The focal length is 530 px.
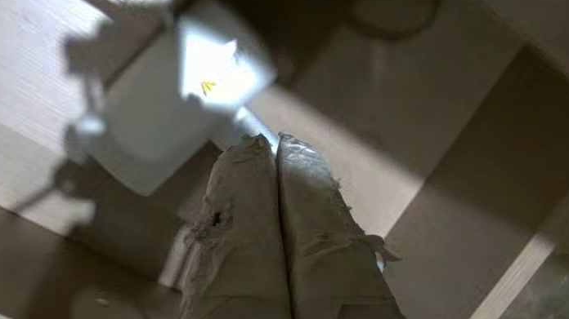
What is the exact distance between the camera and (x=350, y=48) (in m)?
0.345

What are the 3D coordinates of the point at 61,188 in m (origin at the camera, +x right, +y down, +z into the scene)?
(-0.142, 0.018, 0.322)

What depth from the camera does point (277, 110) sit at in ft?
1.126

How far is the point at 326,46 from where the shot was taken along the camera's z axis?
33.9 cm

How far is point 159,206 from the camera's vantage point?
0.342 meters

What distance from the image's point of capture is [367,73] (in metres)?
0.354

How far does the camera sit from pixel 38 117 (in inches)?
11.95

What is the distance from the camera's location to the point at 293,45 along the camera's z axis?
0.333m

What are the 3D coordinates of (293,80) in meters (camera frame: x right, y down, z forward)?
(0.004, -0.050, 0.340)

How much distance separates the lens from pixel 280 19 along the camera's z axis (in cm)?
32.6

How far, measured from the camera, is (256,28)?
1.066 feet
